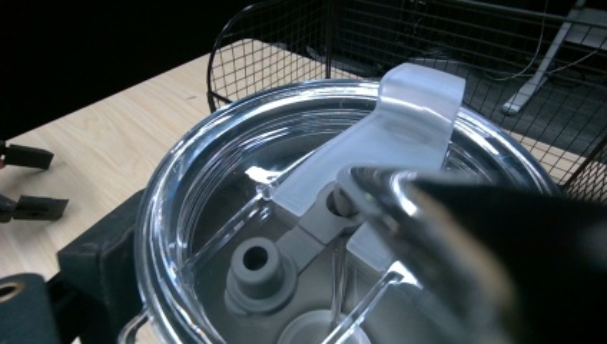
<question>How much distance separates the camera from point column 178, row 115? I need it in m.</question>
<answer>Roughly 0.459 m</answer>
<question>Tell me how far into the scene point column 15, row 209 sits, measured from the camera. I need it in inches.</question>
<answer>Roughly 11.3 in</answer>
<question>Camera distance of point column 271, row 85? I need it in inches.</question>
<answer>Roughly 20.3 in</answer>
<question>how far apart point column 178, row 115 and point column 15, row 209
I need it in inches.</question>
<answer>Roughly 8.8 in</answer>
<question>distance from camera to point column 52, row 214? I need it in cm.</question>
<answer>Roughly 31.3 cm</answer>
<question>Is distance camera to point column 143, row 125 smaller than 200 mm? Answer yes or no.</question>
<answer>No</answer>
